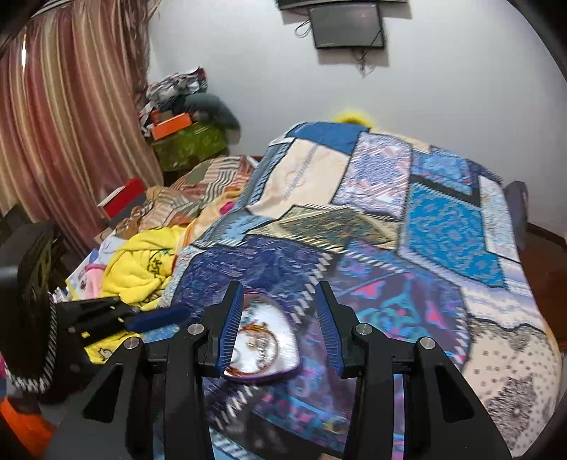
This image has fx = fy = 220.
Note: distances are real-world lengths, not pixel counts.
Operator: Find the distance between the spot at pixel (x=310, y=61) and the spot at pixel (x=230, y=241).
Robot: Approx. 1271 mm
Operator: distance the spot at pixel (x=183, y=267) and the spot at pixel (x=291, y=114)
Robot: Approx. 1330 mm
Operator: Distance of the spot at pixel (x=363, y=344) relative to the spot at pixel (x=236, y=309)?
Robot: Approx. 60 mm
